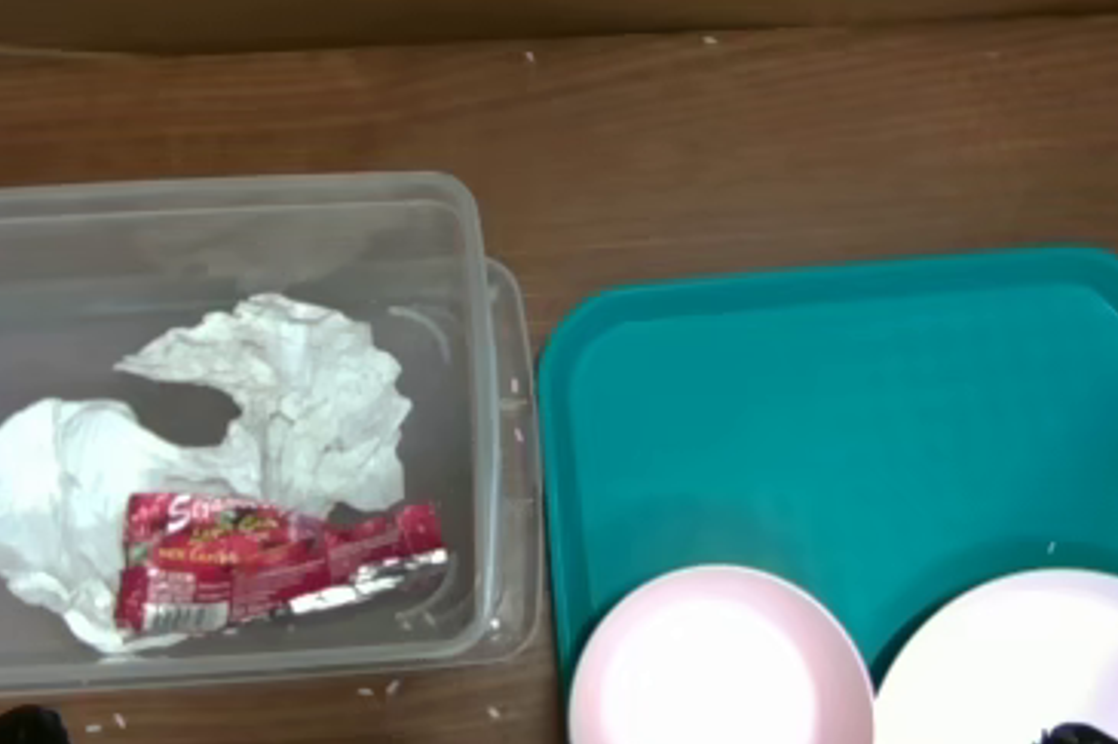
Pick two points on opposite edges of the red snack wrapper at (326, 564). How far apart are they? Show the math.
Real size ≈ 13.3 cm
Edge pixels: (127, 564), (445, 564)
Apparent size = 445 - 127 = 318 px
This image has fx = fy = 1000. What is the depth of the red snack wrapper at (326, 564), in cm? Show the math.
Distance = focal length * real size / apparent size = 1000 * 13.3 / 318 = 41.8 cm
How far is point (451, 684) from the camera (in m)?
0.440
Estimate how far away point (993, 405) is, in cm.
46.9
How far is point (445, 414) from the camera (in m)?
0.465
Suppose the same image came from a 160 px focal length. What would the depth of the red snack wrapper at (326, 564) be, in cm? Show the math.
Distance = focal length * real size / apparent size = 160 * 13.3 / 318 = 6.7 cm
